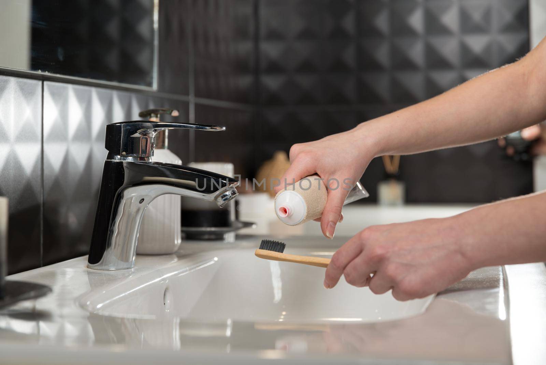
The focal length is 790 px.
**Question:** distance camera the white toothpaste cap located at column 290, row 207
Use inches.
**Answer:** 29.3

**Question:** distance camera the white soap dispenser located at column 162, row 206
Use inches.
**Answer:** 36.5

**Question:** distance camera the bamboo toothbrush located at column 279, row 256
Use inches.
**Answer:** 30.4

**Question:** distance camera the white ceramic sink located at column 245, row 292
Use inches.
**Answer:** 37.2

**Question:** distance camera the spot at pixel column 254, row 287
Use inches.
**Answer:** 37.4

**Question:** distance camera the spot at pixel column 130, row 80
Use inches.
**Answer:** 41.6

